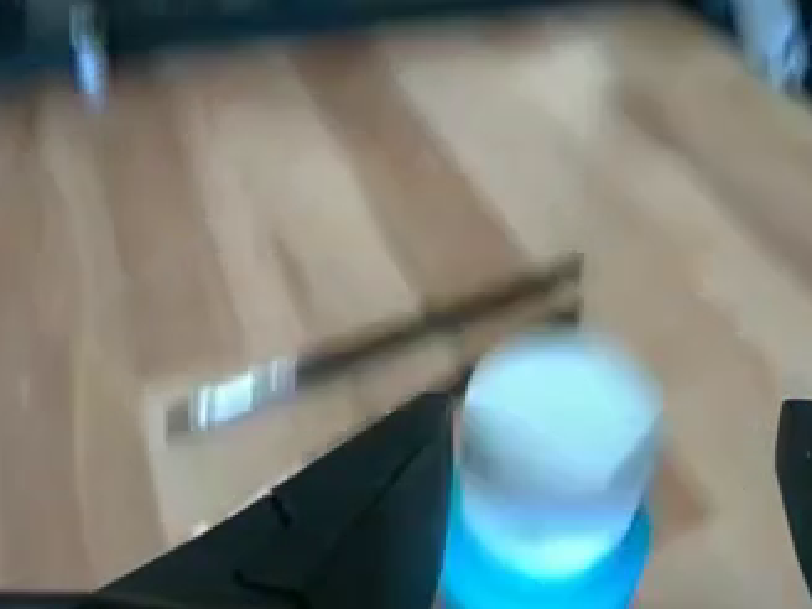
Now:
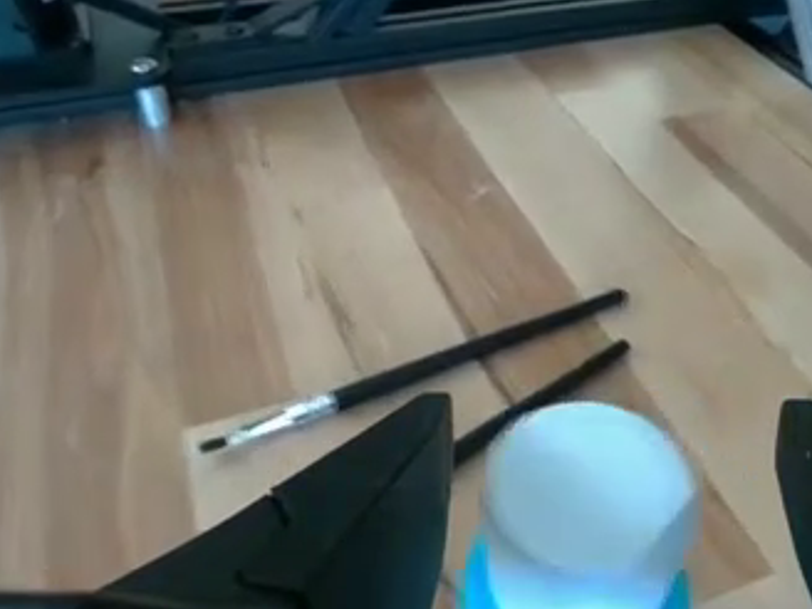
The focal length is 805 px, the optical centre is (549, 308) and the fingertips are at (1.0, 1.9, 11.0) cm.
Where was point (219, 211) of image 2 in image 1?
[164, 174]
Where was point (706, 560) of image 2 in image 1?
[661, 507]
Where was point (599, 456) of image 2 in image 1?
[563, 397]
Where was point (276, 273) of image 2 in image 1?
[226, 235]
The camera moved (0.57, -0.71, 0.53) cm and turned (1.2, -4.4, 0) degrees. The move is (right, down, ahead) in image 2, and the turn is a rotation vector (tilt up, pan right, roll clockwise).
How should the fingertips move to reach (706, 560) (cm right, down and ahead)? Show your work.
In image 1: (661, 507)
Lens distortion: small
With the camera's turn undone = (661, 507) rotated by (-1.2, 4.4, 0) degrees = (726, 528)
Disparity in y = 528 − 560 = -32 px
Pixels from centre = 528 − 308 = 220 px
Depth = (focal length × move down − pixels from centre × move ahead) ÷ disparity = (805 × (-0.71) − 220 × 0.53) ÷ (-32) = (-571.55 − 116.6) ÷ (-32) = -688.15 ÷ (-32) = 21.5 cm
Right of the camera = (x − centre x) × depth ÷ focal length = (706 − 549) × 21.5 ÷ 805 = 4.2 cm
Down from the camera = (y − centre y) × depth ÷ focal length = (560 − 308) × 21.5 ÷ 805 = 6.7 cm
Offset = (right, down, depth) − fingertips = (4.2, 6.7, 21.5) − (1.0, 1.9, 11.0) = (3.2, 4.8, 10.5) cm
Between the fingers? no
